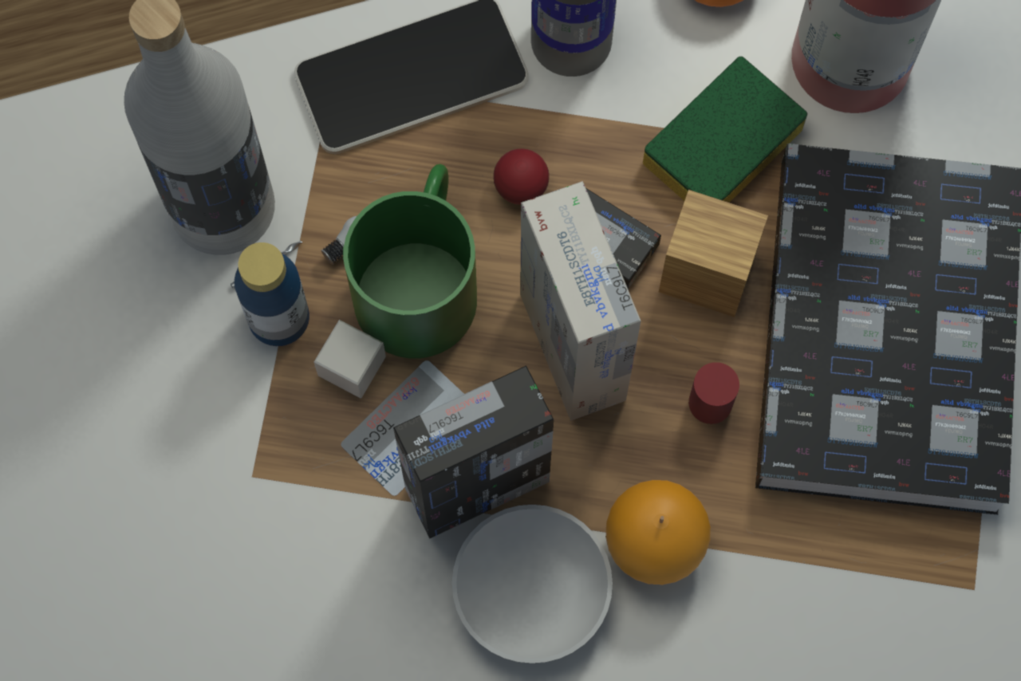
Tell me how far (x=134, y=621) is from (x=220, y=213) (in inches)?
11.07

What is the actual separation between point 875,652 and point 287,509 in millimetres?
409

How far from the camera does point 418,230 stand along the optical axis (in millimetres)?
1478

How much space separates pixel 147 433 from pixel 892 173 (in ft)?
1.808

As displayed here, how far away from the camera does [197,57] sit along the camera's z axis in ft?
4.237

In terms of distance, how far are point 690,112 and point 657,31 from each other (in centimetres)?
8.5

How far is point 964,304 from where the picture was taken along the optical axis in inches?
57.35

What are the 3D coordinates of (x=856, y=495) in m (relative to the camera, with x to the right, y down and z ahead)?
(0.237, 0.106, 1.448)

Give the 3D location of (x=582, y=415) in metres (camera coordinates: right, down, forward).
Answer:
(0.050, 0.052, 1.465)

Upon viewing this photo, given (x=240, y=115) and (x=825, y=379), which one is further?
(x=825, y=379)

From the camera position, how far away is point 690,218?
4.691ft

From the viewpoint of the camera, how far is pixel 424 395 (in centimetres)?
147.2

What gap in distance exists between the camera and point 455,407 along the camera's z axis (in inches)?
51.25

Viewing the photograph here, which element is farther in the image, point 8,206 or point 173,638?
point 8,206

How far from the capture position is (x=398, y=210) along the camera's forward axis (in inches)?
56.58

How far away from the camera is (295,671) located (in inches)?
55.67
